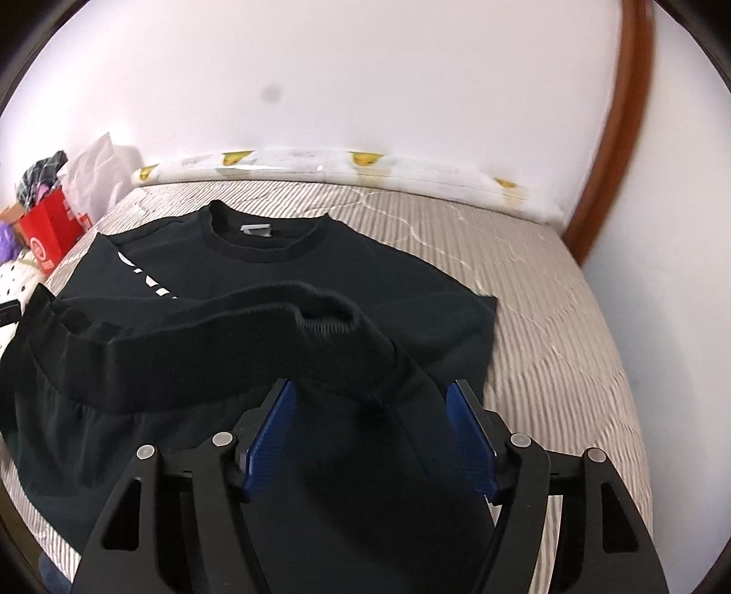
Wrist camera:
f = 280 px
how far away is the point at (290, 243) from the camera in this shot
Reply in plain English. The point at (290, 243) is at a depth of 31.6 centimetres.
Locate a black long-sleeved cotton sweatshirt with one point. (283, 292)
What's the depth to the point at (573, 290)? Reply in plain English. Along the camera's viewing axis, the point at (573, 290) is 34.0 centimetres out.
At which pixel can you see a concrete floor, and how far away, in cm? This image doesn't seem to have a concrete floor in it.
